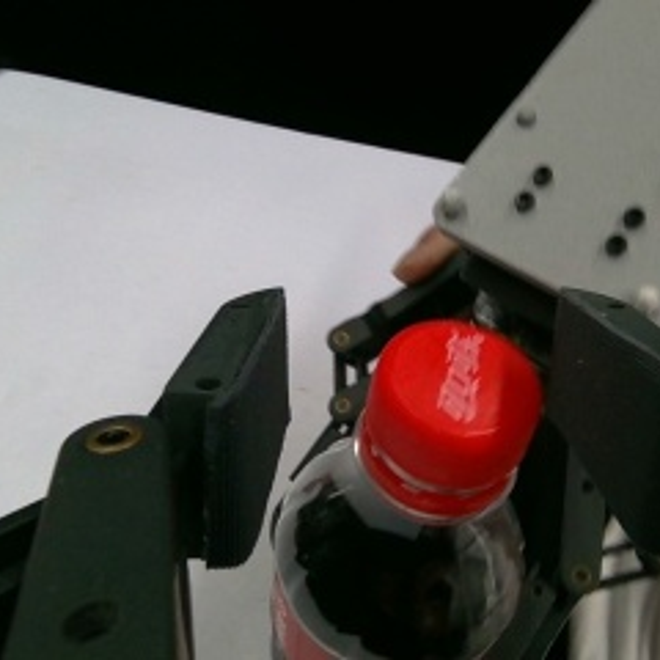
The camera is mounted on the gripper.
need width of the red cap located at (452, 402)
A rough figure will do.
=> About 1 inch across.
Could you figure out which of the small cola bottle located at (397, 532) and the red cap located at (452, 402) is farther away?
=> That would be the small cola bottle.
